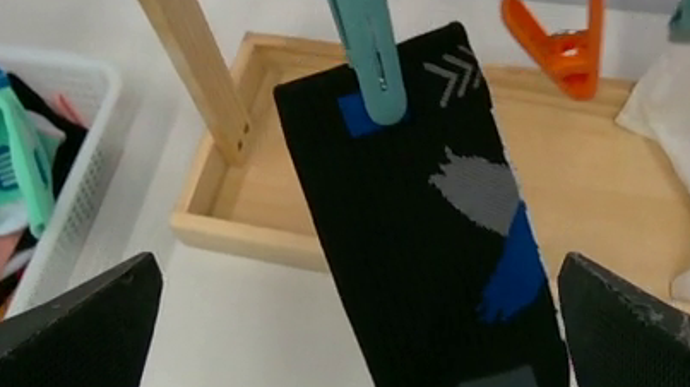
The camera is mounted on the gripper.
Q1. Does the direction the gripper faces take it within 3 cm of the teal peg at <370, 38>? Reply YES or NO.
A1. YES.

Q2. Along the gripper's pointing direction, how far is the fingertip plane from the teal peg at <370, 38>?
A2. Looks like 9.5 cm.

